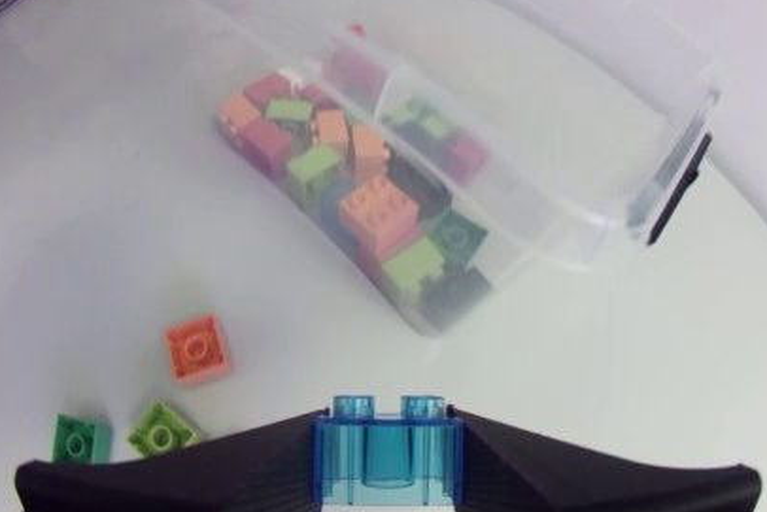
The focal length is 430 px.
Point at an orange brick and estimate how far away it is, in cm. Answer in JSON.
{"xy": [376, 212], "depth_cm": 19.3}
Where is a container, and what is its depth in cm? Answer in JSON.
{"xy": [473, 121], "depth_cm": 9.2}
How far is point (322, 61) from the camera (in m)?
0.108
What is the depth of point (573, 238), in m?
0.091
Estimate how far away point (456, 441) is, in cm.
8.7
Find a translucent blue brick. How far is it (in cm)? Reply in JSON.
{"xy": [388, 454], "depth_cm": 8.7}
